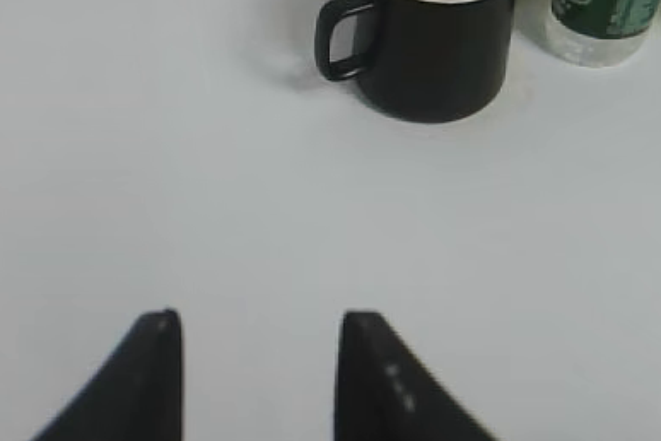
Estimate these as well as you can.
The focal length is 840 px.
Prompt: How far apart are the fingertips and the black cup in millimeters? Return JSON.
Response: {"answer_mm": 344}

